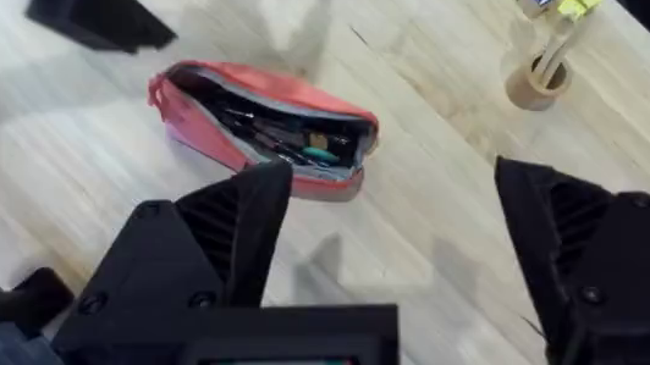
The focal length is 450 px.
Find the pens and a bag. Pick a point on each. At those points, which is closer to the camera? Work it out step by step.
Pens: pixel (258, 127), depth ≈ 47.8 cm
Bag: pixel (191, 103), depth ≈ 42.0 cm
Depths: 42.0 < 47.8
Answer: bag
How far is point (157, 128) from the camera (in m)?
0.490
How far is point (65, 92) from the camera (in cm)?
48.3
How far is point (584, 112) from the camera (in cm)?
58.4
